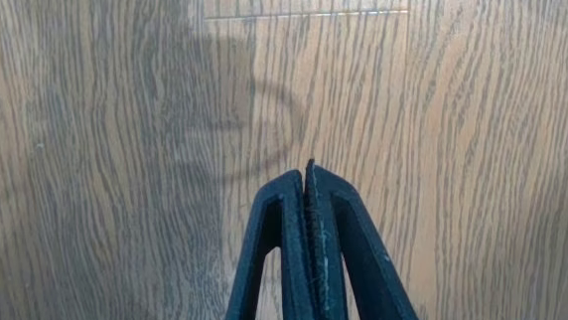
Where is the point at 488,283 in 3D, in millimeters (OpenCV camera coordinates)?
(151, 92, 475)

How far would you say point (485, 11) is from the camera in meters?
0.411

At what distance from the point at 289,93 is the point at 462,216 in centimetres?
15.2

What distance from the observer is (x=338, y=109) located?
1.401 feet

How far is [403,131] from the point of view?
435mm

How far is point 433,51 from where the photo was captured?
418 millimetres

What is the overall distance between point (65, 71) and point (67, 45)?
1.7 cm

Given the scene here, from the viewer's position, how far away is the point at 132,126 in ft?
1.393

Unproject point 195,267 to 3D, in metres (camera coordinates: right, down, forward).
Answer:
(-0.066, 0.079, 0.462)

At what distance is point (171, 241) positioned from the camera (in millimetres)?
454

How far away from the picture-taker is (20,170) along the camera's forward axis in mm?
431

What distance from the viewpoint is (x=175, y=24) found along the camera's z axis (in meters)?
0.404

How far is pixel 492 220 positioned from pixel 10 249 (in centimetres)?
34.7

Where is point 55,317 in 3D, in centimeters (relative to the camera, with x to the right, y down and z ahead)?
(-17.6, 12.0, 47.1)

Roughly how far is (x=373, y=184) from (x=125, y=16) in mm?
198

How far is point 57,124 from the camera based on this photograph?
16.61 inches

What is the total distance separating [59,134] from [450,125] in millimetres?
262

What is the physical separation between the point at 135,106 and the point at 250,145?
80 millimetres
